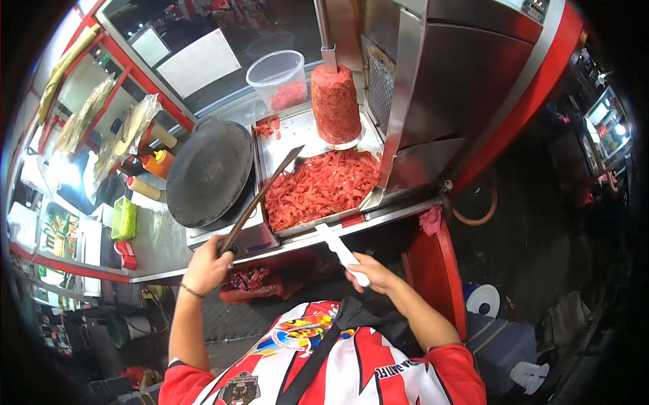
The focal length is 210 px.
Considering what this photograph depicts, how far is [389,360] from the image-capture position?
0.235 metres

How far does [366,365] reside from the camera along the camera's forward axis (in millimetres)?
224

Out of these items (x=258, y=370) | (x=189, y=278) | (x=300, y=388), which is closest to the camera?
(x=300, y=388)

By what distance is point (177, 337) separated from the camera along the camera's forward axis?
0.263 m

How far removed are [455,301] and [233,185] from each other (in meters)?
0.719

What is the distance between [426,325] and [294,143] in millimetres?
632

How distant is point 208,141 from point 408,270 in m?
1.168

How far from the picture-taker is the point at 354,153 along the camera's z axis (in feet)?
1.850

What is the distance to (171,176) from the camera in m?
0.551

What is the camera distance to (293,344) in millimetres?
304

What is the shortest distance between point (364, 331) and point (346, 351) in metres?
0.095

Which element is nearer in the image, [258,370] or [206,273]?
[258,370]

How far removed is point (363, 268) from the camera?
1.516ft

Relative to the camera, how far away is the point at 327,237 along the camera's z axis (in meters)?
0.541

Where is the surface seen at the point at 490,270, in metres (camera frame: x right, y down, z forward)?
(1.533, 0.595, 1.367)

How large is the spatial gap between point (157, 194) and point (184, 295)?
0.762 meters

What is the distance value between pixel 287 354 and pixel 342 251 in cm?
29.8

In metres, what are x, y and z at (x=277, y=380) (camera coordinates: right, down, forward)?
(-0.060, 0.231, 0.195)

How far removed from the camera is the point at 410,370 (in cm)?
19.6

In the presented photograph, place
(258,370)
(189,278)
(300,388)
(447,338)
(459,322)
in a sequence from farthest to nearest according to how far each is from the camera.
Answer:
(459,322), (447,338), (189,278), (258,370), (300,388)

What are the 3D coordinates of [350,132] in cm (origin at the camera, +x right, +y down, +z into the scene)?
(6.3, -16.7, 45.4)
